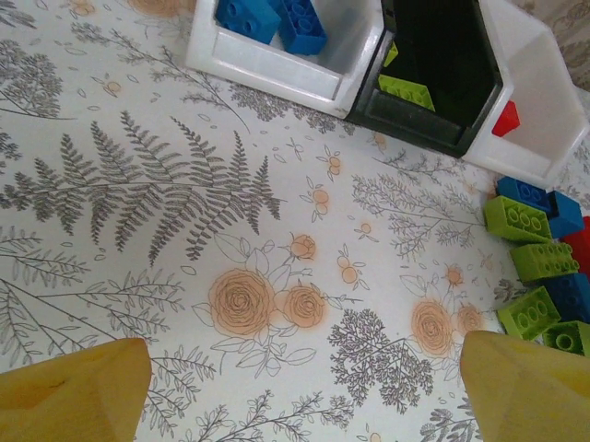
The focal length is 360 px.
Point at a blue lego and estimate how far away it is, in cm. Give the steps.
Position in the image: (566, 221)
Opposite edges: (559, 191), (569, 234)
Size in the image = sqrt((569 - 559)**2 + (234 - 191)**2) = 44 px
True size ~ 4.4 cm
Depth = focal length * true size / size in the image = 360 * 4.4 / 44 = 36.0 cm
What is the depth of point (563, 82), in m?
0.363
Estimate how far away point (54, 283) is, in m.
0.176
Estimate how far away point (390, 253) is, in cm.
27.6
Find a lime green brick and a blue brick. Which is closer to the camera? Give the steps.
Lime green brick: pixel (531, 313), depth ~ 30.6 cm
Blue brick: pixel (511, 188), depth ~ 35.3 cm
Comparison: 30.6 < 35.3
Closer to the camera: lime green brick
